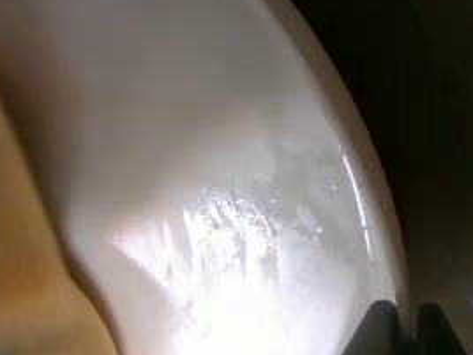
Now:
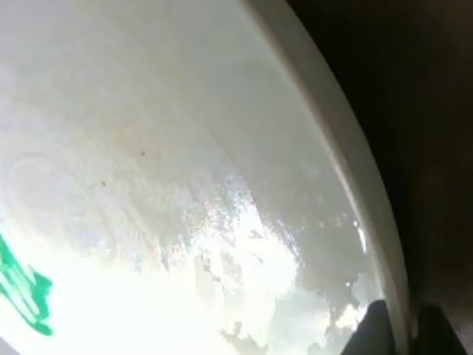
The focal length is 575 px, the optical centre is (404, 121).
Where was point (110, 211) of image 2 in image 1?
[175, 275]
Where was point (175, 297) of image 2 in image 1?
out of view
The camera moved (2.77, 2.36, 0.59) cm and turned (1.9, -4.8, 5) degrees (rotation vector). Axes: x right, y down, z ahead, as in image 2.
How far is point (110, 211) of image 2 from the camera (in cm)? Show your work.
Same point in image 1: (175, 275)
Lens distortion: small
With the camera's turn undone = (175, 275) rotated by (-1.9, 4.8, -5) degrees = (242, 308)
Disparity in x = 242 - 110 = 132 px
Pixels from centre = 242 - 404 = -162 px
Depth = (focal length · move right - pixels from centre · move ahead) / disparity = (575 · 2.77 - (-162) · 0.59) / 132 = (1592.75 - (-95.58)) / 132 = 1688.33 / 132 = 12.8 cm
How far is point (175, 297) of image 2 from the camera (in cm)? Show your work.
Same point in image 1: out of view, so can't triangulate
Depth ≈ 13.1 cm
